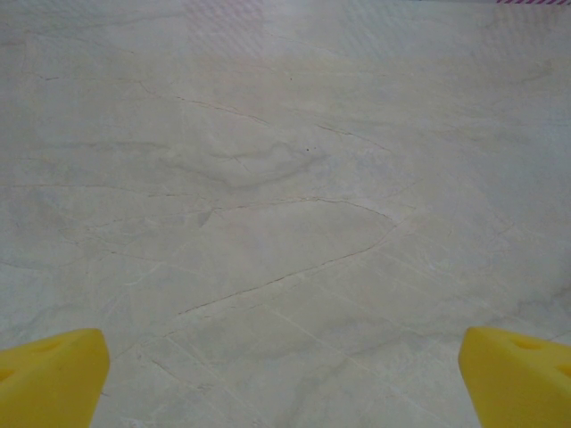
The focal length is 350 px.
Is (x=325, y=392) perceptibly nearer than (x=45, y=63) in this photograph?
Yes

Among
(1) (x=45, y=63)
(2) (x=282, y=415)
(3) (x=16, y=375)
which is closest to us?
(3) (x=16, y=375)

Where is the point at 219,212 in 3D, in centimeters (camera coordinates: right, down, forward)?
(-3.3, -0.1, 18.8)

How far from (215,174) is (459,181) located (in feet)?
0.48

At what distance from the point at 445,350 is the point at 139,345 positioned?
130 mm

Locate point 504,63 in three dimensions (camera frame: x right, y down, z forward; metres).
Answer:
(0.192, -0.130, 0.298)

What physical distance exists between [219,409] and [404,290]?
97 mm

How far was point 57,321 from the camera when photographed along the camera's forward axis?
149mm

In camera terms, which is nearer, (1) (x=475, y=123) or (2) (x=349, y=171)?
(2) (x=349, y=171)

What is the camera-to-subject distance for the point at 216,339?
0.15 m

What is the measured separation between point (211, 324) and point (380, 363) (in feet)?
0.24

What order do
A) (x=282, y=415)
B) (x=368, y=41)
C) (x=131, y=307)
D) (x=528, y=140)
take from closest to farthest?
(x=282, y=415) < (x=131, y=307) < (x=528, y=140) < (x=368, y=41)

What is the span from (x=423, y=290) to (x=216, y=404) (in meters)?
0.10

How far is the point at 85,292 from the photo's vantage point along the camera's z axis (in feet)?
0.52

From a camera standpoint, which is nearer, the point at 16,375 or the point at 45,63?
the point at 16,375

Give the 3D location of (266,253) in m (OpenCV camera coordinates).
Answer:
(-0.007, 0.019, 0.174)

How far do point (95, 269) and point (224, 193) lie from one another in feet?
0.25

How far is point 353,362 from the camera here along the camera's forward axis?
0.474 feet

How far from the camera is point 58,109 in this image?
23.6cm

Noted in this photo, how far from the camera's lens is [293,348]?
5.79 inches

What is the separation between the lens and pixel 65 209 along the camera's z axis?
0.608 feet

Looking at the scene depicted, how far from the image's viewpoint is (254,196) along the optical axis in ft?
0.64

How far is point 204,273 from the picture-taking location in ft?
0.55
